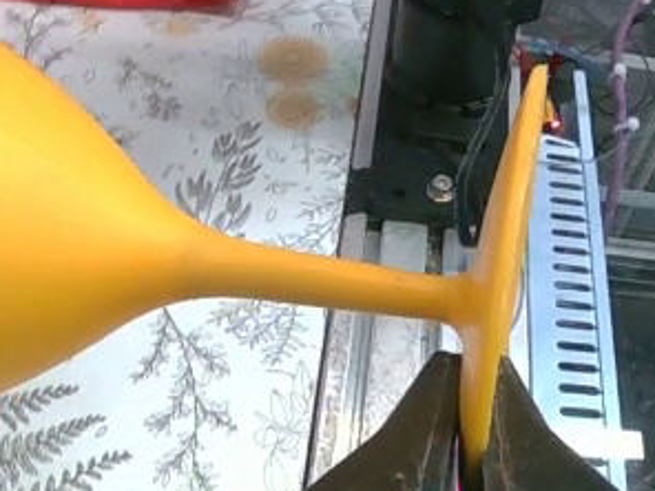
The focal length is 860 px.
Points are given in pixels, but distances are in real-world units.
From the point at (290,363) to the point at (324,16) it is 24 centimetres.
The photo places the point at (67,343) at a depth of 14 centimetres.
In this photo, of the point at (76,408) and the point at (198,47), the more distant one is the point at (198,47).
